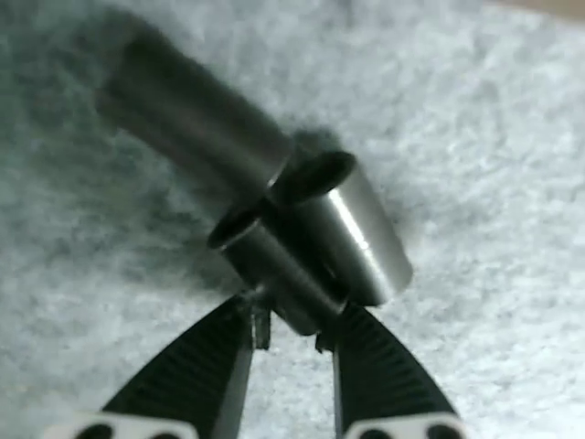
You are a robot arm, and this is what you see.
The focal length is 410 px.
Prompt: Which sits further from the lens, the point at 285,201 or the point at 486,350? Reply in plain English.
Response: The point at 486,350 is the more distant one.

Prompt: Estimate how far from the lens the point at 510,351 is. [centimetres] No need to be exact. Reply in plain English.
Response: Looks like 11 centimeters.

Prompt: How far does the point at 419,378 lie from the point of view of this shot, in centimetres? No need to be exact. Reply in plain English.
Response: Close to 9 centimeters.

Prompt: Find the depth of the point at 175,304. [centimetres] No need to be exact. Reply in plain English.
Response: Its depth is about 10 centimeters.

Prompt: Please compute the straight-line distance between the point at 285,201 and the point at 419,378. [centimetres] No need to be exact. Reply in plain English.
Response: 5 centimeters

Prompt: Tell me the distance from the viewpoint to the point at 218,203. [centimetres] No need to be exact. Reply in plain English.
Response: The depth is 9 centimeters.

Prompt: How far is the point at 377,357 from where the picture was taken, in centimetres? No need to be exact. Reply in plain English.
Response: Somewhere near 9 centimeters.

